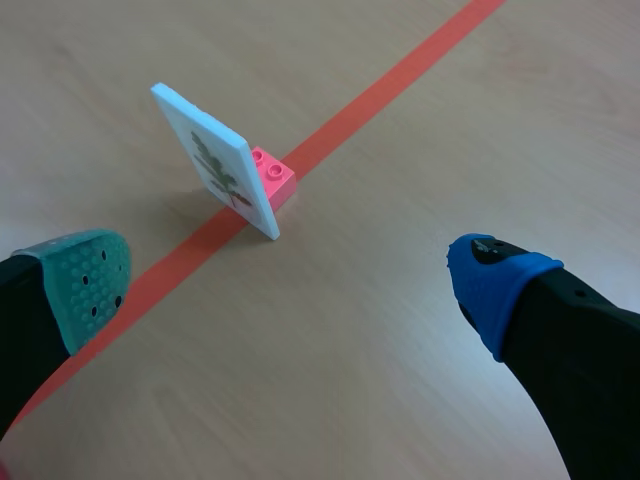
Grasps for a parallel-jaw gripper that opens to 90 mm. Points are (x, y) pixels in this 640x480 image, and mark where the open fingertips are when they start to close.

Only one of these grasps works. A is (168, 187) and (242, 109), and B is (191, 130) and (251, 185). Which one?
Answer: A

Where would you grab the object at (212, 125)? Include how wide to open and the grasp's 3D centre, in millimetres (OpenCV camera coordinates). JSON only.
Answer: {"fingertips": [[185, 185], [247, 126]], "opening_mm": 43, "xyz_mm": [-54, -41, 194]}

